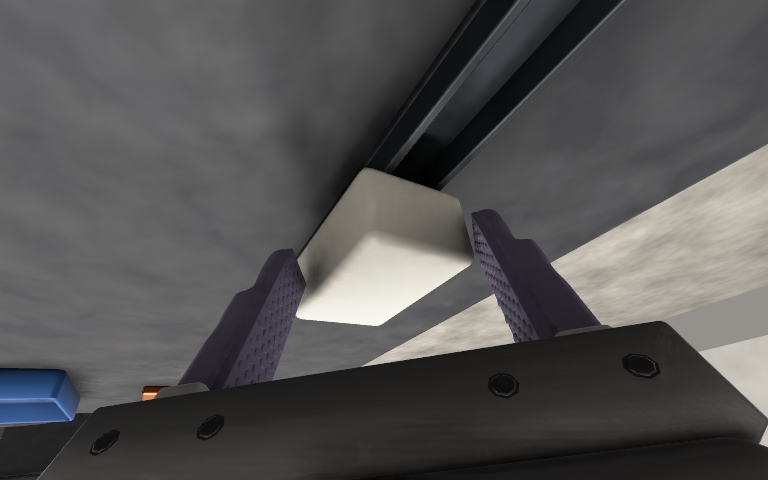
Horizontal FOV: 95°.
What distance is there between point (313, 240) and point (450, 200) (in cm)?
6.7

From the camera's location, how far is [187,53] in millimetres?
113

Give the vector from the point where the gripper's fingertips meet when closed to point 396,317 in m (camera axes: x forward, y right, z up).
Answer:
(0.191, 0.012, -0.072)

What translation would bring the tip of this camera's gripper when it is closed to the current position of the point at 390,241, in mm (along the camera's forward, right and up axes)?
(-32, 2, 4)

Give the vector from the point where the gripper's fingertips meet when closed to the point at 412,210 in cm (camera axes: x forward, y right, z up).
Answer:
(-1.9, 1.1, 1.6)

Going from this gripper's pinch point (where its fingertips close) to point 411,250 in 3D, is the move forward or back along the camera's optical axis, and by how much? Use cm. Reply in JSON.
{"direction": "back", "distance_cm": 2.7}

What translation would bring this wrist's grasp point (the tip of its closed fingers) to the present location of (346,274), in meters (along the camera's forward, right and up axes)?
(-0.017, -0.015, -0.009)

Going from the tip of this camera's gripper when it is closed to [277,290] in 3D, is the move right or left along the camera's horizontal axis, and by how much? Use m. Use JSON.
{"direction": "left", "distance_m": 0.039}

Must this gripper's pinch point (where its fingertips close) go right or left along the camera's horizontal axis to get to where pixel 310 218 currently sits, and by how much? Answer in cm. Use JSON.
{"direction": "left", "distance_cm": 4.1}

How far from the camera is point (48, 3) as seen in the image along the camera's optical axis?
9.8 centimetres

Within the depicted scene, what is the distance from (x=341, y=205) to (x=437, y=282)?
5.2 cm

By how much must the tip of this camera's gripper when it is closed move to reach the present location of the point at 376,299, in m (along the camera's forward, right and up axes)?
(0.007, -0.003, -0.023)

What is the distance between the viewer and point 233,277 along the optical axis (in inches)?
9.51

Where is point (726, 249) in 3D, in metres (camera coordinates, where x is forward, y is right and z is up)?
(2.200, 2.153, -0.060)

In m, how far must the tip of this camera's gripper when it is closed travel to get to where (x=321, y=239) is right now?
0.029

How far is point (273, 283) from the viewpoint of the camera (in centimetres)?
12.8

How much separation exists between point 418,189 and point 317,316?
3.10 inches

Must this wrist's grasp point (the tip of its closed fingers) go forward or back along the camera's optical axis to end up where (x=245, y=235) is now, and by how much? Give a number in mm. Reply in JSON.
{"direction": "forward", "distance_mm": 48}

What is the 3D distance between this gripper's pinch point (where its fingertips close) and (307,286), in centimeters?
4.0

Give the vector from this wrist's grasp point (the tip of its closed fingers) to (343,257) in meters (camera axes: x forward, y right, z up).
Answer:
(-0.021, -0.015, -0.002)
